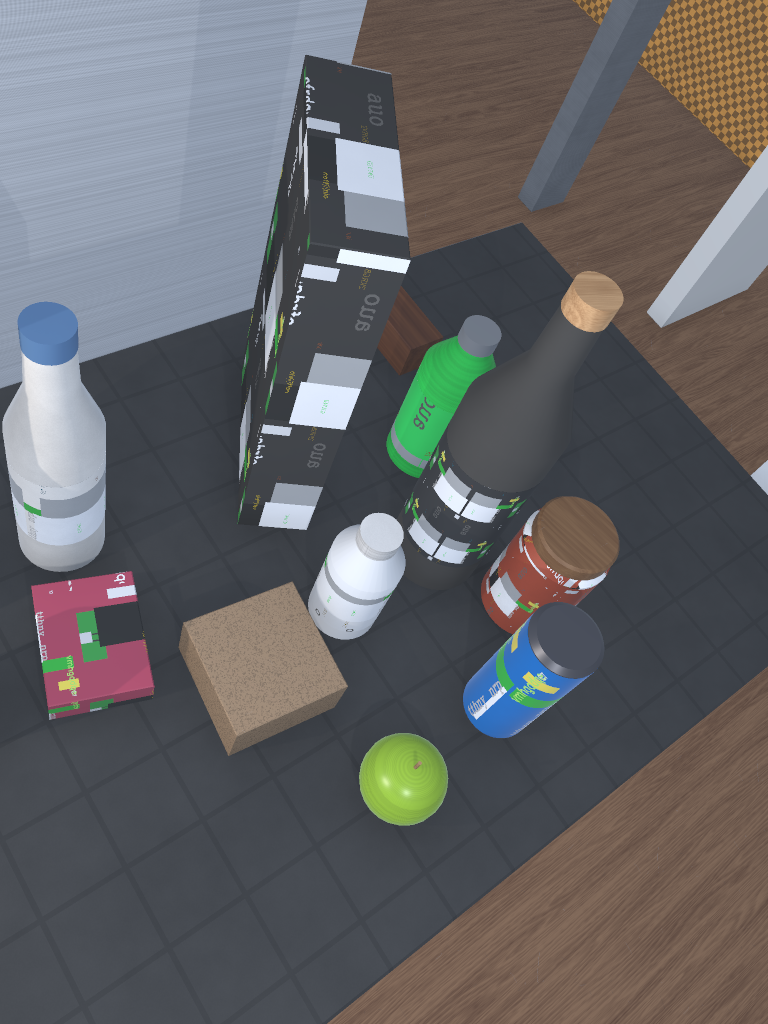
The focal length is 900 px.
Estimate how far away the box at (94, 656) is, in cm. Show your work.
Real size ≈ 9.1 cm
Edge pixels: (83, 578), (102, 708)
Apparent size = √((102 - 83)² + (708 - 578)²) = 131 px
Depth = focal length · real size / apparent size = 900 · 9.1 / 131 = 62.5 cm
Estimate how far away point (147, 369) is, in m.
0.762
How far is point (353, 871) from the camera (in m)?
0.596
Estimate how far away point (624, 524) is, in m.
0.813
